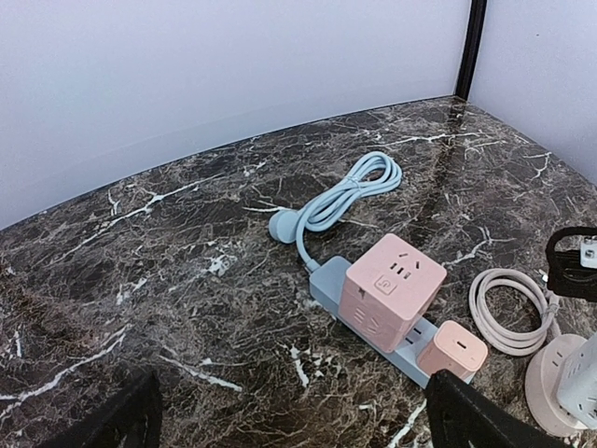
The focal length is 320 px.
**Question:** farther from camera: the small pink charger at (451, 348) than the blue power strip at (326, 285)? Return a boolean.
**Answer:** False

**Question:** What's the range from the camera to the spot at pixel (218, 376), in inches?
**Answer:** 10.0 in.

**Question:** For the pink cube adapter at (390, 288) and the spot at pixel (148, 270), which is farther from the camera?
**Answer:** The spot at pixel (148, 270).

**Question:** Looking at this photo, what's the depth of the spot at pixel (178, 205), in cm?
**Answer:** 41.7 cm.

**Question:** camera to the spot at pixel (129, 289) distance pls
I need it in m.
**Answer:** 0.319 m.

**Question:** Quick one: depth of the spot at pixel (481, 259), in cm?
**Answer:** 33.6 cm.

